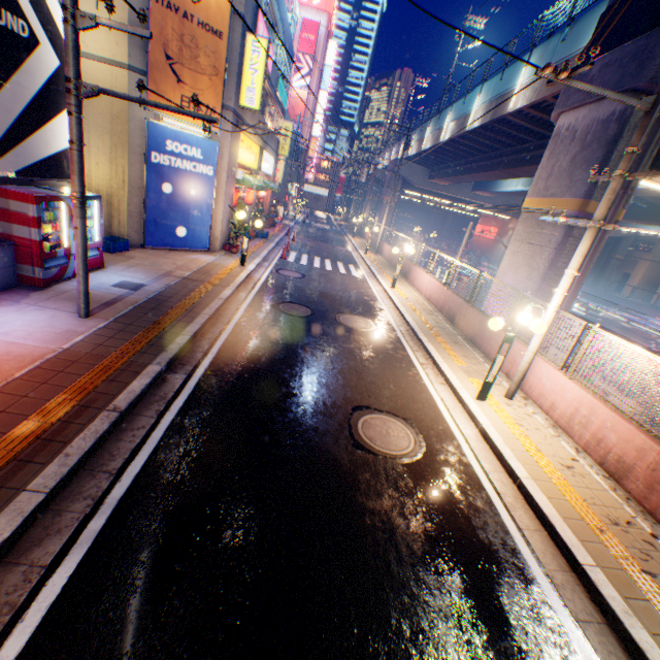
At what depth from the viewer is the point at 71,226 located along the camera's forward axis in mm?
8094

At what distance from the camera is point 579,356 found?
6980 millimetres

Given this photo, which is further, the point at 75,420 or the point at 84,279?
the point at 84,279

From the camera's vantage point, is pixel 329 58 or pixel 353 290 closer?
pixel 353 290

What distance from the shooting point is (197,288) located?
1016 cm

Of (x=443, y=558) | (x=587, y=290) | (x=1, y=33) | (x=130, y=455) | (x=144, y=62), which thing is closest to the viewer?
(x=443, y=558)

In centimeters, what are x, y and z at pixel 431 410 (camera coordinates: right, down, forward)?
(218, 174, 707)

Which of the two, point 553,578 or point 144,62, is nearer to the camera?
point 553,578

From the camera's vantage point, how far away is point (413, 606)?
11.2ft

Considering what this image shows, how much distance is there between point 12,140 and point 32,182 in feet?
3.25

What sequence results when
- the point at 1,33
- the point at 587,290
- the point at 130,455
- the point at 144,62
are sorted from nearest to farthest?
the point at 130,455 → the point at 1,33 → the point at 144,62 → the point at 587,290

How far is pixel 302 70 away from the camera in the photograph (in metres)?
52.0

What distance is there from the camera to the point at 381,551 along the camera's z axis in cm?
389

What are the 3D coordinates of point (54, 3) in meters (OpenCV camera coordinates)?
(-6.05, -7.16, 7.24)

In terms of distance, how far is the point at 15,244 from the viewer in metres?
7.30

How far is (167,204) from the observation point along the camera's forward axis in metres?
12.7

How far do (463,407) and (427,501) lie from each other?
10.4 ft

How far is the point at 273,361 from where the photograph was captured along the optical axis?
295 inches

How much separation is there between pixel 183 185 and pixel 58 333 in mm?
8776

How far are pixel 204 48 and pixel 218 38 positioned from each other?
67 centimetres

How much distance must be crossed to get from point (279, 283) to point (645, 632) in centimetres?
1261

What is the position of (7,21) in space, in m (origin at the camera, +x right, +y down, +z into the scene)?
(-6.20, -5.94, 6.34)

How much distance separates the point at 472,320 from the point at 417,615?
9.65m
